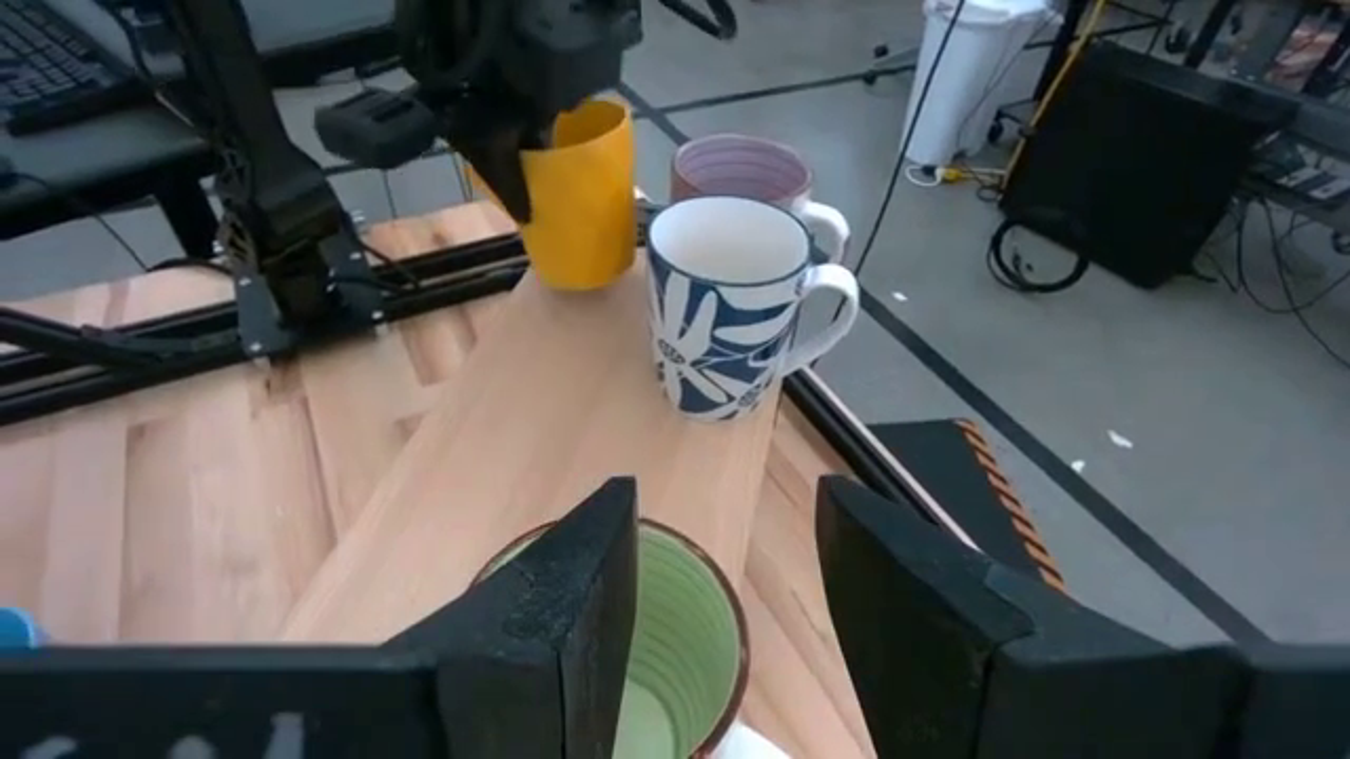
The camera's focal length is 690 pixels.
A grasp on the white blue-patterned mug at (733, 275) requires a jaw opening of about 108mm.
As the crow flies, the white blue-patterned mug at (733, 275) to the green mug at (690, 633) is 174mm.
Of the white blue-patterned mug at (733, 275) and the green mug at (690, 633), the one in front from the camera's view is the green mug.
